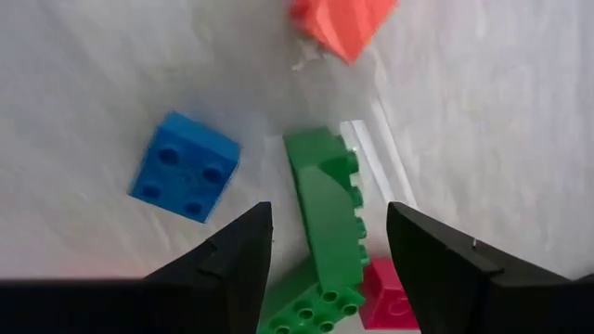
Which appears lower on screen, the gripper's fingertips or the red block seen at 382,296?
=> the red block seen at 382,296
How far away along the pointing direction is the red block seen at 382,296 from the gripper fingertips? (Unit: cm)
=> 2.7
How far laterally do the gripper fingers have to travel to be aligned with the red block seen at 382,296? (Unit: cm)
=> 3.4 right
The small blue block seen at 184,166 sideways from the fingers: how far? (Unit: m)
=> 0.053 left
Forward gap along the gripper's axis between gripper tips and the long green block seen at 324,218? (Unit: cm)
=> 0.7
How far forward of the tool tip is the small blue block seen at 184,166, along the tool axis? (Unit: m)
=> 0.011
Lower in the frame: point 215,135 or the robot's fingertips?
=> the robot's fingertips
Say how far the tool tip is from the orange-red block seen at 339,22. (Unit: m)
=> 0.065
